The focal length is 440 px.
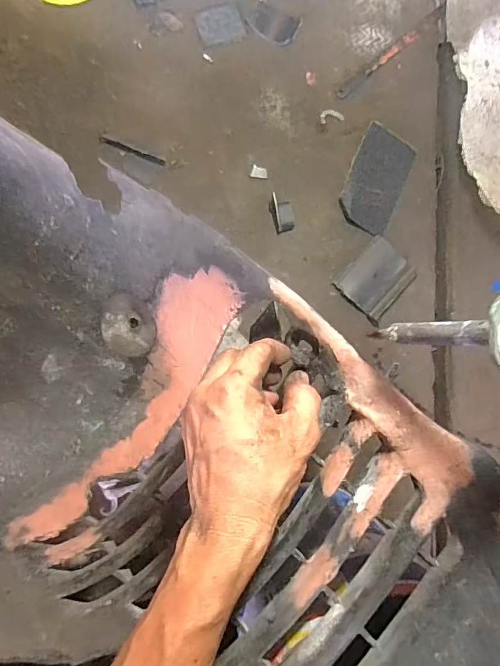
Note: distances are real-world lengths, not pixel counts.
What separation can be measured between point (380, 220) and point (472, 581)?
37.9 centimetres

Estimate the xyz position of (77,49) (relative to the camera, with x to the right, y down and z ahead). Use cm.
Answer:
(-18.9, -31.1, 48.2)

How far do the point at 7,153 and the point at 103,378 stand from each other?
22.3cm

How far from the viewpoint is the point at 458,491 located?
10.23 inches

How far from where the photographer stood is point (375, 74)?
0.526 metres

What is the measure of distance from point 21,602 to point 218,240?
28.7 centimetres

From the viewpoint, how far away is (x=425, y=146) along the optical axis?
1.738 feet

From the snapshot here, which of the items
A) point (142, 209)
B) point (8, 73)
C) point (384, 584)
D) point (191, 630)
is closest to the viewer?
point (191, 630)

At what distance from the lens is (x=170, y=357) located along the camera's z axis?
0.403 m

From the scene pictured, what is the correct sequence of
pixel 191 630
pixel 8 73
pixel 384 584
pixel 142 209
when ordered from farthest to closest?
1. pixel 8 73
2. pixel 142 209
3. pixel 384 584
4. pixel 191 630

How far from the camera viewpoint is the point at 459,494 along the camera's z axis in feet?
0.850

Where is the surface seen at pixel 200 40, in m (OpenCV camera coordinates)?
(-0.056, -0.332, 0.499)

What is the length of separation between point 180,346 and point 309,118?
0.318 m

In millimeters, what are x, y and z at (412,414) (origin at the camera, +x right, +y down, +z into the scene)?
(104, 53, 283)

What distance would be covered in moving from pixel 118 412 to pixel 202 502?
7.28 inches

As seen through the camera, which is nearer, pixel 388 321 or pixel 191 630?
pixel 191 630

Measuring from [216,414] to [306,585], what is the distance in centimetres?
12.9

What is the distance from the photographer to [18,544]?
352mm

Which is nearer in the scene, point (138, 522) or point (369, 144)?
point (138, 522)

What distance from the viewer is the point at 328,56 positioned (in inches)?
20.43

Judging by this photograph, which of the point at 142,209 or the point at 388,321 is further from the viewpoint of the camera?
the point at 388,321

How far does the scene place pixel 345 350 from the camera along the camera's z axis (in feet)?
1.007

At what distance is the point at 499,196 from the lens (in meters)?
0.484
